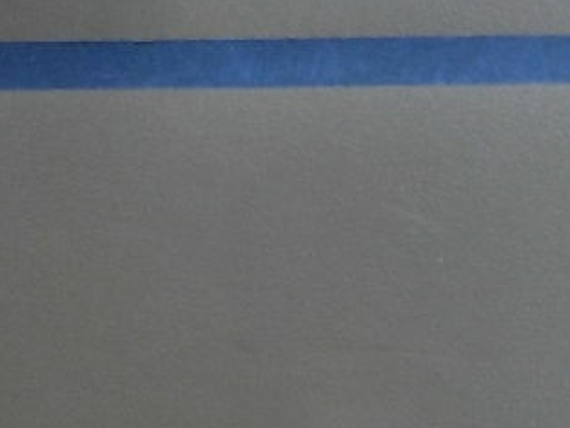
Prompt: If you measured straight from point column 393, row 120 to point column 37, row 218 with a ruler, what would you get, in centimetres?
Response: 7.4 cm

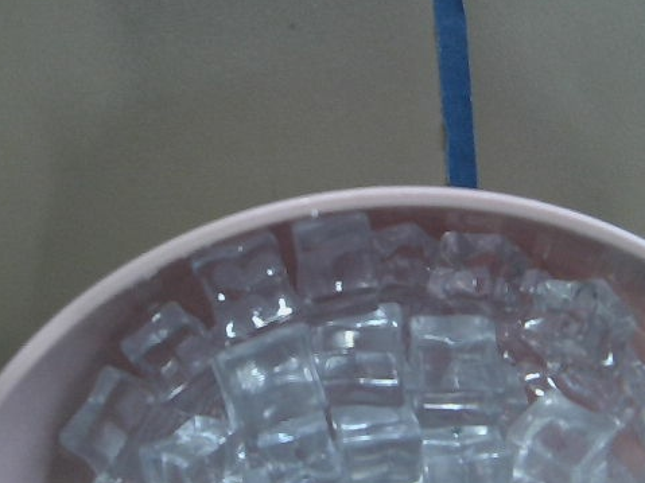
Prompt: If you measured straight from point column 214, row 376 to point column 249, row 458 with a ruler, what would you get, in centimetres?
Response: 2.4 cm

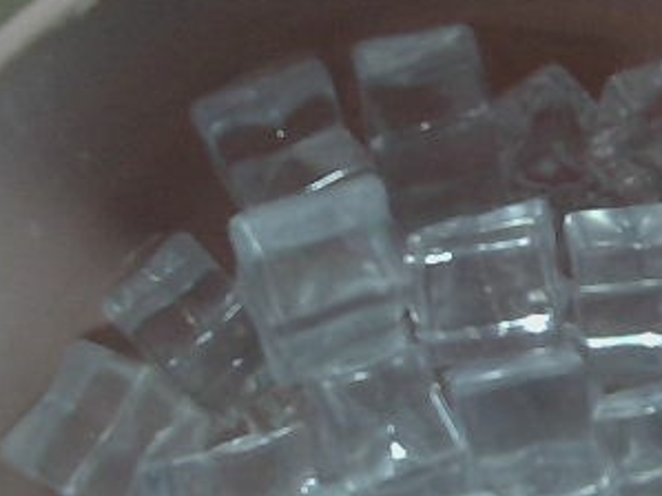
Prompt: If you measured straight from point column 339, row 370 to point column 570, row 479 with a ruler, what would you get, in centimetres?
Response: 3.9 cm

